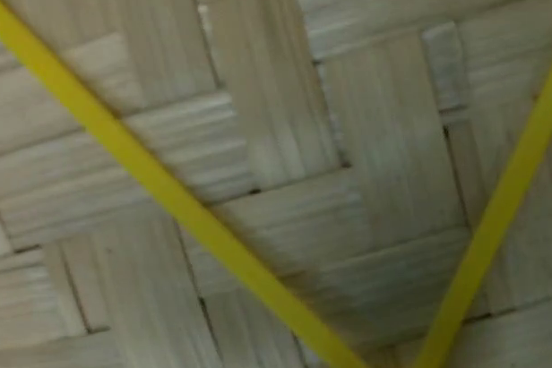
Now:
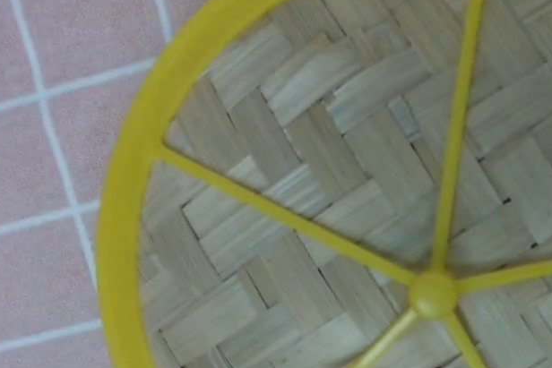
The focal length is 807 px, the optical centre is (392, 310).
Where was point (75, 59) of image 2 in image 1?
out of view
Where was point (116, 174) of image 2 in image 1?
out of view
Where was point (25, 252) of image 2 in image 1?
out of view
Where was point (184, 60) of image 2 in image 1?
out of view
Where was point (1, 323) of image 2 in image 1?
out of view
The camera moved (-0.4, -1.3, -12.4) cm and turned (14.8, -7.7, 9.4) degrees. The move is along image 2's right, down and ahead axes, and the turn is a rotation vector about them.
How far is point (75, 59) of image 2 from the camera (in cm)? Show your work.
Match in image 1: out of view, so can't triangulate
Estimated depth ≈ 25.1 cm
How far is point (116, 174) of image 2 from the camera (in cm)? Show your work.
Match in image 1: out of view, so can't triangulate
Estimated depth ≈ 25.5 cm
